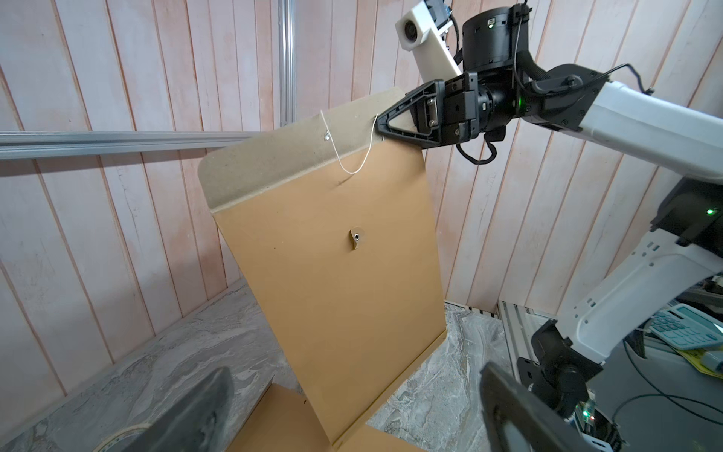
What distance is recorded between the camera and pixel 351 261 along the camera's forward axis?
269 mm

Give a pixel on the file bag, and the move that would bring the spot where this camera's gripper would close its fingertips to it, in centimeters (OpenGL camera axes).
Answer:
(332, 274), offset (-2.3, 0.9, -16.3)

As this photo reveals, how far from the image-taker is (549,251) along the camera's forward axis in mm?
673

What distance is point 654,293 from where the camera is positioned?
1.144 ft

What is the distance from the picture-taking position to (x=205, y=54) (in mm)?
558

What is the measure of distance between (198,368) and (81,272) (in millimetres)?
249

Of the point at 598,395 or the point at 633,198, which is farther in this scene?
the point at 633,198

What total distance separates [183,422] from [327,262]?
0.603 ft

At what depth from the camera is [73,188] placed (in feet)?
1.32

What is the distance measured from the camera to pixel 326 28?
0.71 metres

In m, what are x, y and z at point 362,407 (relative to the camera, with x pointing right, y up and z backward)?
(0.010, -0.215, -0.330)

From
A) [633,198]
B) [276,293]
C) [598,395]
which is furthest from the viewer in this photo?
[633,198]

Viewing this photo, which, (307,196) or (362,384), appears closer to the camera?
(307,196)

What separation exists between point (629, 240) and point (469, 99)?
66.2 centimetres

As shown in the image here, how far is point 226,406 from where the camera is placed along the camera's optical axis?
0.305 ft

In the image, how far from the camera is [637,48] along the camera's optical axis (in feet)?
1.68

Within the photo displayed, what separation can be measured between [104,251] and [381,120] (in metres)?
0.53

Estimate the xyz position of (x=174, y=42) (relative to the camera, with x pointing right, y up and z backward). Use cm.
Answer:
(-35.6, 35.0, -50.0)
